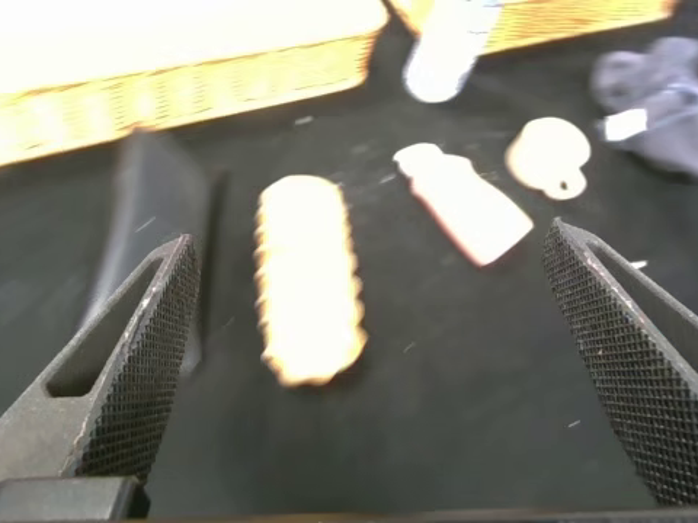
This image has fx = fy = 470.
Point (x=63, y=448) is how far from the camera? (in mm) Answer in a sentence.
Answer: Point (x=63, y=448) has a depth from the camera of 65 millimeters.
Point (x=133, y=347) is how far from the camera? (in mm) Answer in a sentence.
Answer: Point (x=133, y=347) has a depth from the camera of 84 millimeters.
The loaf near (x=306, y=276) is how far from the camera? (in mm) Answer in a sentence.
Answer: The loaf near (x=306, y=276) has a depth from the camera of 301 millimeters.
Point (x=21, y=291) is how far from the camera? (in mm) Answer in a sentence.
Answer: Point (x=21, y=291) has a depth from the camera of 288 millimeters.
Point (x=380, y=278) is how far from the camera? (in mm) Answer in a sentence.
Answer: Point (x=380, y=278) has a depth from the camera of 357 millimeters.
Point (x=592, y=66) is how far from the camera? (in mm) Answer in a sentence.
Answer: Point (x=592, y=66) has a depth from the camera of 550 millimeters.
